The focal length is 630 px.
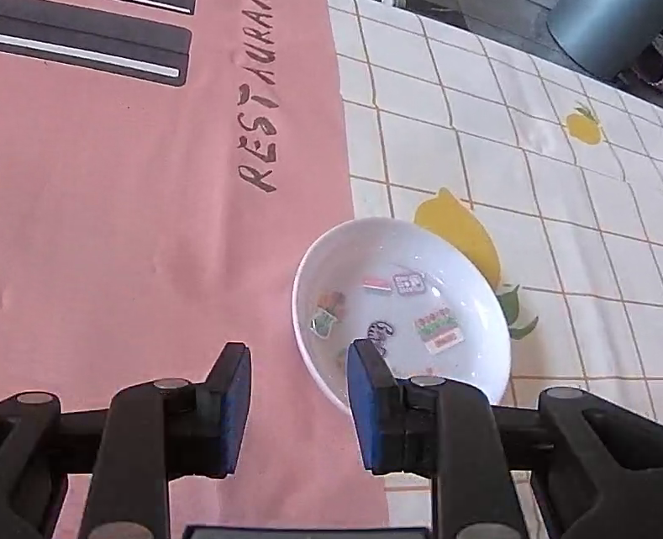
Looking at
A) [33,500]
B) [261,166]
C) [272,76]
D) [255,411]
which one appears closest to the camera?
[33,500]

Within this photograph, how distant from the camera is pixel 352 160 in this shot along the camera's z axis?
295 mm

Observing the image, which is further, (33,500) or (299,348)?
(299,348)

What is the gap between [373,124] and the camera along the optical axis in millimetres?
315

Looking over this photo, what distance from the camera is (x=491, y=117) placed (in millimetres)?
362

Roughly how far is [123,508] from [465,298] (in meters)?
0.218

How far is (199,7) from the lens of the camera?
309 millimetres

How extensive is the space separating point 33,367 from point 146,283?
0.173 feet

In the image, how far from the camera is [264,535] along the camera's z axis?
0.063 meters

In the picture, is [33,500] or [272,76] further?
[272,76]

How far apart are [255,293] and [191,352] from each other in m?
0.036

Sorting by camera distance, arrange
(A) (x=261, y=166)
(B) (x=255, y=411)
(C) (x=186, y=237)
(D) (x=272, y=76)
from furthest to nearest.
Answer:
1. (D) (x=272, y=76)
2. (A) (x=261, y=166)
3. (C) (x=186, y=237)
4. (B) (x=255, y=411)

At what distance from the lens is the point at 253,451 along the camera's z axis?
206 mm

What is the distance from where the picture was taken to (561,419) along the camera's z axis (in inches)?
3.54

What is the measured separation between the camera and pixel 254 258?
0.803ft

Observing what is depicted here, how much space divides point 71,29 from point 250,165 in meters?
0.112

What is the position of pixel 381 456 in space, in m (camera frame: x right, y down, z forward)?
(0.009, 0.032, 0.104)

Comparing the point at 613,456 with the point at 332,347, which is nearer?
the point at 613,456

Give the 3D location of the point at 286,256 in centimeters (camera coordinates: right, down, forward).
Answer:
(-1.8, -0.5, 25.2)

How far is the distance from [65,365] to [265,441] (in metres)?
0.072

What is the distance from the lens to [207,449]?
0.315 feet

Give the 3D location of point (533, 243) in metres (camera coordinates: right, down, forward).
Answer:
(0.107, -0.012, 0.320)

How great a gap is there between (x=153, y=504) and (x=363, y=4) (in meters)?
0.368
